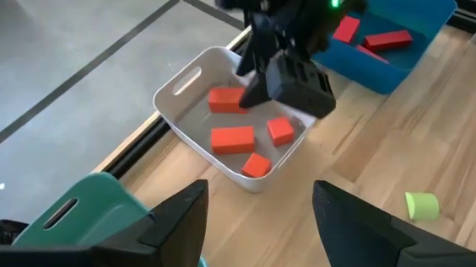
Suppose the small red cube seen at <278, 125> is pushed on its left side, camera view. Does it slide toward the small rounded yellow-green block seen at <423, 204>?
Yes.
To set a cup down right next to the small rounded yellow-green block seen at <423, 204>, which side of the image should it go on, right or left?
Right.
